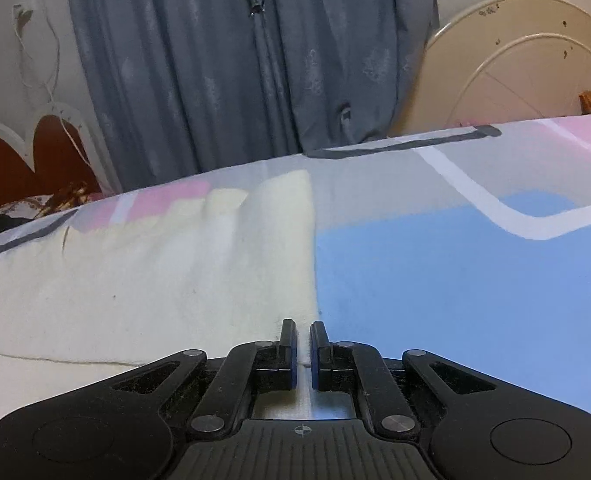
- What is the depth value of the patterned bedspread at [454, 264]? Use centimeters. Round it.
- 17 cm.
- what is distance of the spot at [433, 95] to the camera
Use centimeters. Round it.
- 107 cm.
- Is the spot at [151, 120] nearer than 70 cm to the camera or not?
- No.
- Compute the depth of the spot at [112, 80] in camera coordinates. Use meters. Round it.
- 0.95 m.
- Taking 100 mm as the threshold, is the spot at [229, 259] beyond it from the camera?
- Yes.
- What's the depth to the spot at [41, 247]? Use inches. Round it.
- 12 in.
